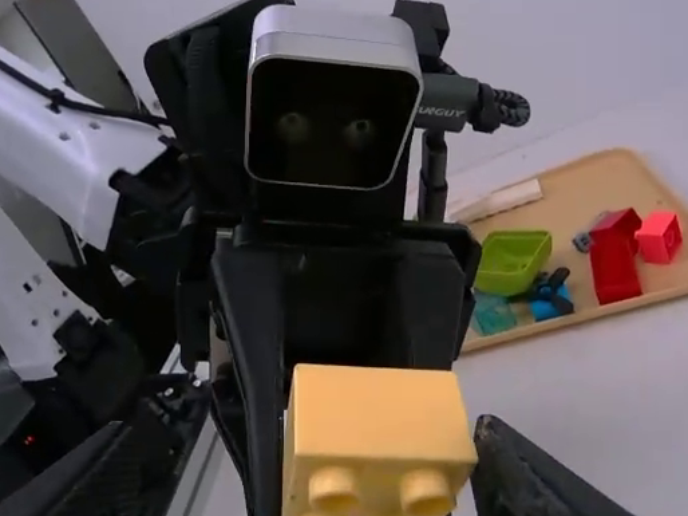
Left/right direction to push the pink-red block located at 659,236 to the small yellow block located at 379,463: left.
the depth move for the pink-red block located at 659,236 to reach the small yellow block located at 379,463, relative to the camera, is closer
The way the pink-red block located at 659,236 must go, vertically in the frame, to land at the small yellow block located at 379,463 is down.
